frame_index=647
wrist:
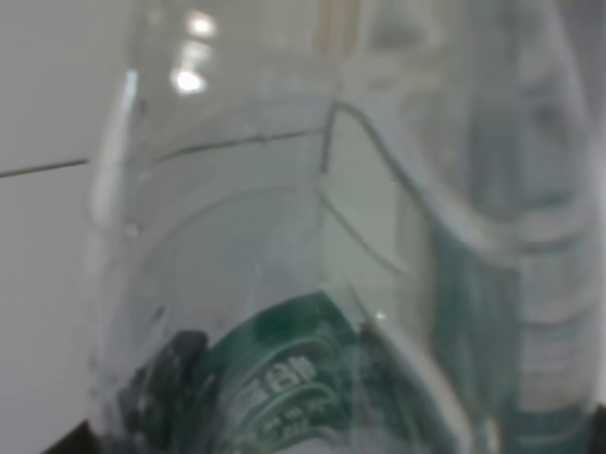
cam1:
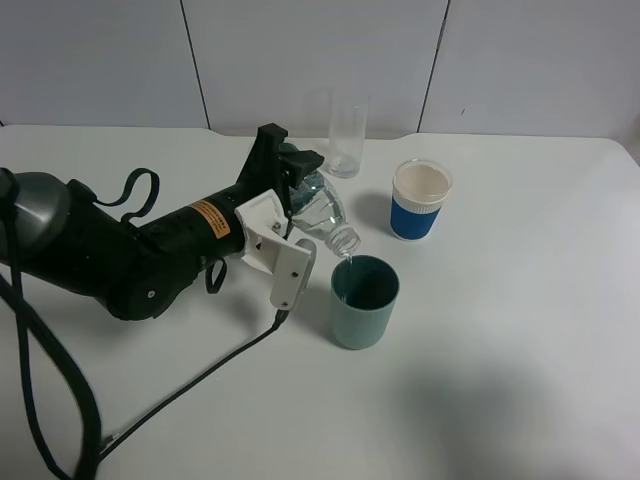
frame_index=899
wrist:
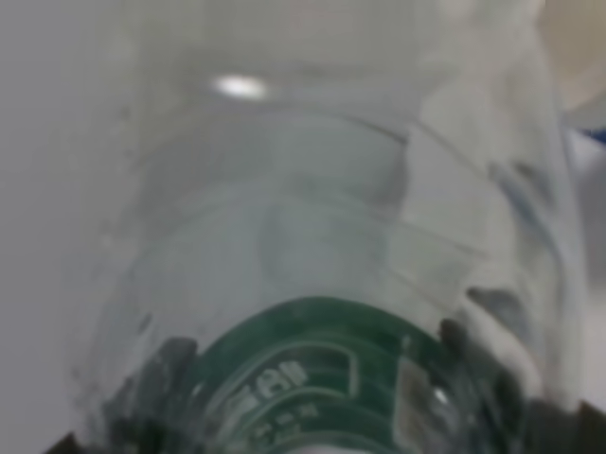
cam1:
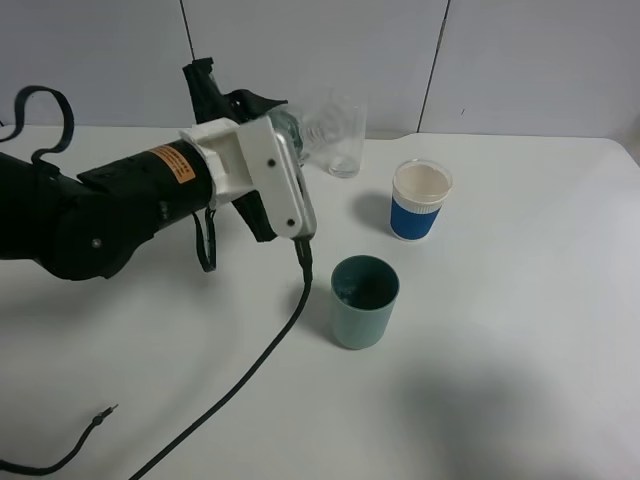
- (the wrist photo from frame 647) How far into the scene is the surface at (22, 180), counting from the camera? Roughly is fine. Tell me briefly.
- Depth: 35 centimetres.
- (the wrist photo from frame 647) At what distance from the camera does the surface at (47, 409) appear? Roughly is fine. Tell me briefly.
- Depth: 35 centimetres.
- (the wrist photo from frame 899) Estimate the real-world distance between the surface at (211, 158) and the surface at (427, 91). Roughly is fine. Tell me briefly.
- Roughly 14 centimetres in a straight line.
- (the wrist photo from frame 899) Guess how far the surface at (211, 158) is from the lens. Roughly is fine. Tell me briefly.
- 34 centimetres, roughly.
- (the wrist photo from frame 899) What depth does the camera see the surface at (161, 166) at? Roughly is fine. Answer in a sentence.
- Its depth is about 34 centimetres.
